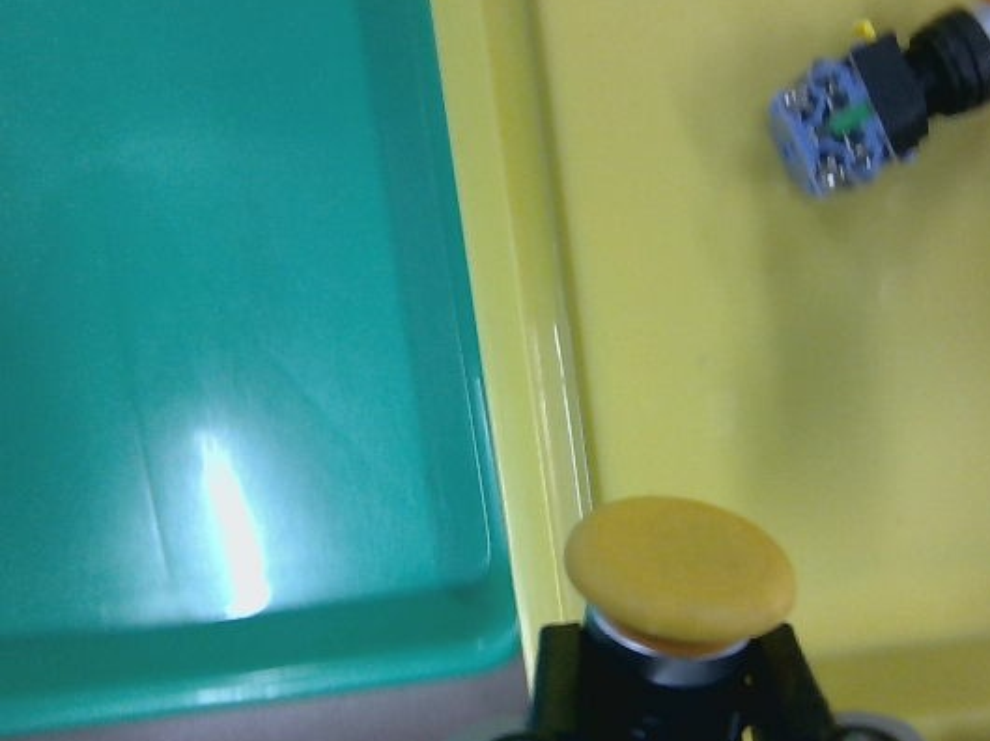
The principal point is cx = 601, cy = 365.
Report x, y, z in inches for the yellow button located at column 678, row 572, relative to the camera, with axes x right, y down, z forward.
Answer: (0.5, 1.4, 5.8)
